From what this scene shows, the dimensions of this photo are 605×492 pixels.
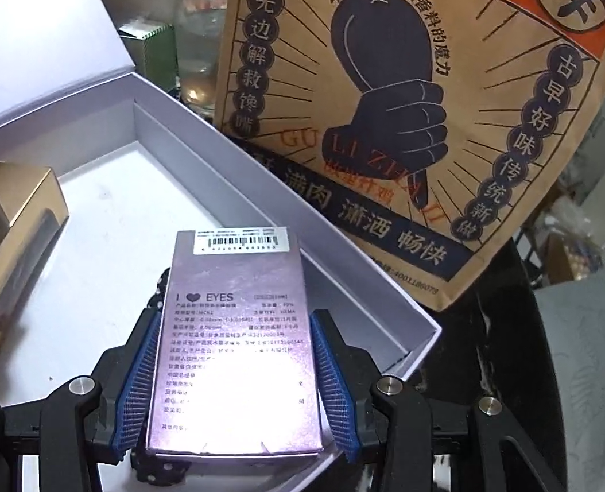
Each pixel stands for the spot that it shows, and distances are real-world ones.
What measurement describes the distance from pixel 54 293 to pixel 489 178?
208 mm

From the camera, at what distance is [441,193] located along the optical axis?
14.2 cm

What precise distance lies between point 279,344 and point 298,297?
19mm

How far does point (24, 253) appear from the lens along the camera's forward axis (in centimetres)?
13.0

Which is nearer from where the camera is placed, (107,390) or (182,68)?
(107,390)

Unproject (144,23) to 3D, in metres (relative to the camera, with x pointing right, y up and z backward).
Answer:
(-0.110, 0.164, -0.203)

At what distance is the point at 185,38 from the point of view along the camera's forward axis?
0.752ft

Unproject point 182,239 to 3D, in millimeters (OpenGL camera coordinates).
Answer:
(-46, 2, -131)

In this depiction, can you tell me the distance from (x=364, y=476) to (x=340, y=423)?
8.0 cm

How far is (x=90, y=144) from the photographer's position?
19.3cm

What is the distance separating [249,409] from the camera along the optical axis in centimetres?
9.3

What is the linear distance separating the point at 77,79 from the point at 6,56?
0.173 ft

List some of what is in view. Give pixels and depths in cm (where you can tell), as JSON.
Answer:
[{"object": "lilac carton", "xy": [235, 336], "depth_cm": 10.8}, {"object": "box", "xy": [272, 175]}]

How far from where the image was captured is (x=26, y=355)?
12.2 cm

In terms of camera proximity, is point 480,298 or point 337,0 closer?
point 337,0

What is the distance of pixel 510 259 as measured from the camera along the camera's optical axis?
0.235 meters

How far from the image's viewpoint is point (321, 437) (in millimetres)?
91
